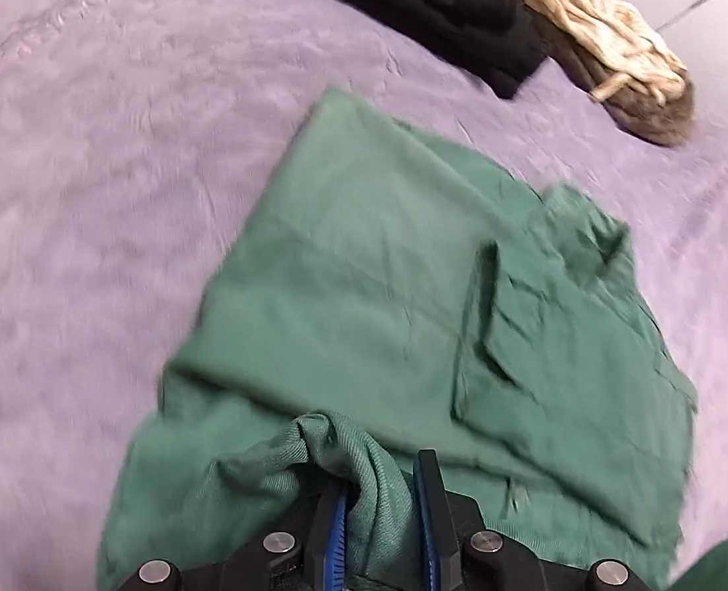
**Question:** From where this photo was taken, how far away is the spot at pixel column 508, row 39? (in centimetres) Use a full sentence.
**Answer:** Looking through the camera, the spot at pixel column 508, row 39 is about 37.1 cm away.

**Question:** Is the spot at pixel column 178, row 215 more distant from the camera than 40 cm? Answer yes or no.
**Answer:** No

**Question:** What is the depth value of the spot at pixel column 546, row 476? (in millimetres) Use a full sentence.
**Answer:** Measured from the camera, the spot at pixel column 546, row 476 is 262 mm away.

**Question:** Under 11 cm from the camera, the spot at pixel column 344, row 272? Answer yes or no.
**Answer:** No

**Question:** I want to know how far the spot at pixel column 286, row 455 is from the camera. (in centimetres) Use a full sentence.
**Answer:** The distance from the camera to the spot at pixel column 286, row 455 is 10.1 cm.

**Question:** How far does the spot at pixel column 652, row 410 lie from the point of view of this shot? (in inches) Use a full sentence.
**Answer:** The camera is separated from the spot at pixel column 652, row 410 by 13.7 in.

